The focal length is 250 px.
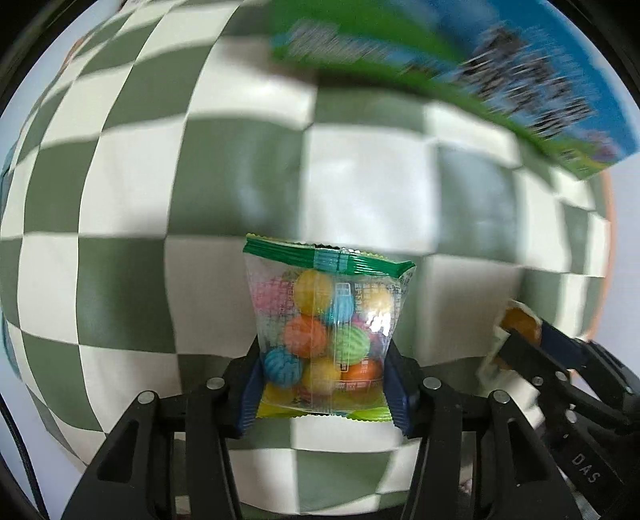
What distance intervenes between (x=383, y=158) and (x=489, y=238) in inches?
4.15

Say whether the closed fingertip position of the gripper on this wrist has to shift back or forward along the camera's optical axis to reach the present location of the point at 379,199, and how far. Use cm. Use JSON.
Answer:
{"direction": "forward", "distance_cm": 2.5}

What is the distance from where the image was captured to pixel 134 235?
13.7cm

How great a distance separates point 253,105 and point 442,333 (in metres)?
0.216

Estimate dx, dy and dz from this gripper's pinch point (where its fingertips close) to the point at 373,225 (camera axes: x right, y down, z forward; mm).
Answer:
(35, -66, 26)

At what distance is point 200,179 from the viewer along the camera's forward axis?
14.3 centimetres

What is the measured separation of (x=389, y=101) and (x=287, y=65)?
8.5 centimetres

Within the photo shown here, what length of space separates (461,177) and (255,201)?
15.2cm

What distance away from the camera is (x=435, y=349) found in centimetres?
16.0

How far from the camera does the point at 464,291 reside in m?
0.162

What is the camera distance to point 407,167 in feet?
0.505

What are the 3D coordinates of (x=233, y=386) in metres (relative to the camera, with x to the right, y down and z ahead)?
(-0.032, 0.042, 0.080)

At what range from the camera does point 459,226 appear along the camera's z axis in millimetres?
159

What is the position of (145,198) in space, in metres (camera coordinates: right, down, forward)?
(-0.123, -0.052, 0.136)

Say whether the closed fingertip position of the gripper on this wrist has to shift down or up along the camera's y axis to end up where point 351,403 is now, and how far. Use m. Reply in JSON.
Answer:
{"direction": "down", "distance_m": 0.022}

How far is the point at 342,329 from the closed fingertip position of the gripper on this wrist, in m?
0.040

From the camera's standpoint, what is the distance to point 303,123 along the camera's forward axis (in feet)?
0.492

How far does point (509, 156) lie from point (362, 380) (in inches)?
9.06

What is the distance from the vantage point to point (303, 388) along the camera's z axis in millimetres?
97

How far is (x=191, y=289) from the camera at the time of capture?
0.146m

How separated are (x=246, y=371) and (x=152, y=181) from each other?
0.478ft

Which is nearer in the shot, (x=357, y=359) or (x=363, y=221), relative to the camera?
(x=357, y=359)

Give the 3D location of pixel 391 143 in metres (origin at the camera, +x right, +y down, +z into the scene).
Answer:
(0.050, -0.091, 0.152)

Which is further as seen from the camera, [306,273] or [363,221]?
[363,221]
